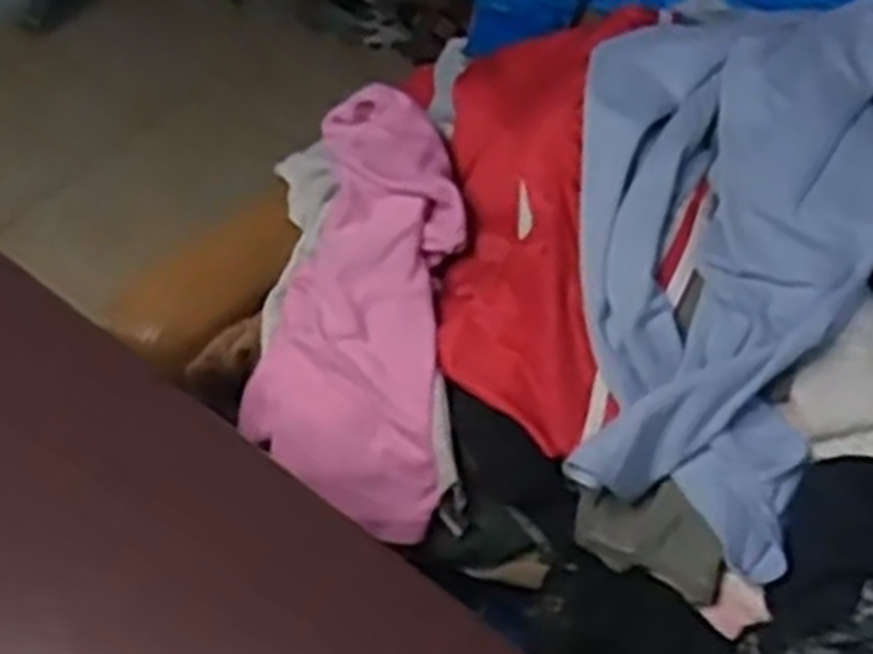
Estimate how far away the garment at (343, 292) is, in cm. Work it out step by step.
Endpoints: (428, 112), (323, 498)
Physical span ~ 32.9 cm
Apparent span = sqrt((428 - 323)**2 + (498 - 112)**2) = 400 px
Focal length ~ 1210 px
Distance = focal length * physical span / apparent span = 1210 * 32.9 / 400 = 99.5 cm
